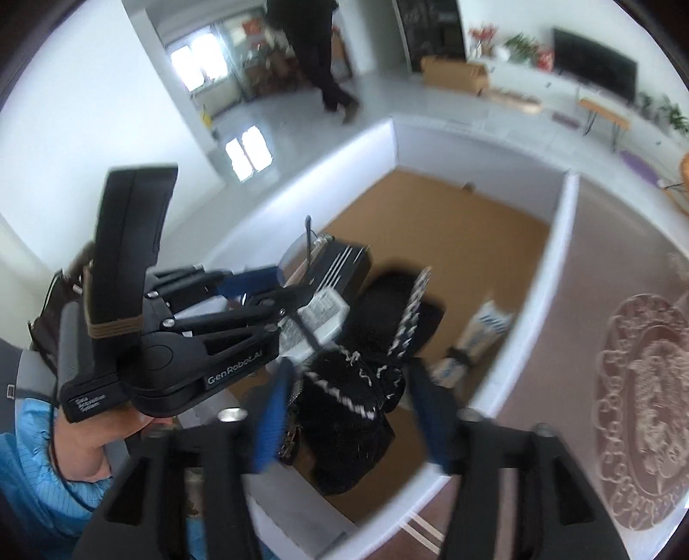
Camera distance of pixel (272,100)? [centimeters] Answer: roughly 308.8 centimeters
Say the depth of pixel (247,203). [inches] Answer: roughly 58.5 inches
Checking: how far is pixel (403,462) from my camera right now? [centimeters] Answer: roughly 20.4 centimeters
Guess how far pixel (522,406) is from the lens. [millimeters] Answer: roughly 206 millimeters
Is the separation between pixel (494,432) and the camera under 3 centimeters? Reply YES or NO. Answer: NO
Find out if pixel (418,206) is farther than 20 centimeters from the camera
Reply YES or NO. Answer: YES
